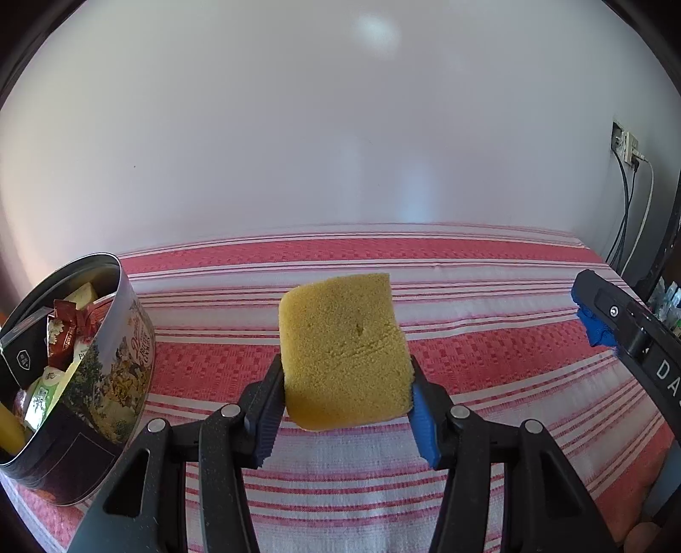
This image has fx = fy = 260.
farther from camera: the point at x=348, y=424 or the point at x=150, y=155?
The point at x=150, y=155
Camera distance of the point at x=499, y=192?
About 348 millimeters
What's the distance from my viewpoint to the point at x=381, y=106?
About 260 millimeters
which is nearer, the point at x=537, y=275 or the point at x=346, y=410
The point at x=346, y=410
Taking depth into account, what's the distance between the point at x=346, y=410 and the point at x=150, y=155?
About 380 millimeters
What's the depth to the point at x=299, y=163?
About 299 millimeters
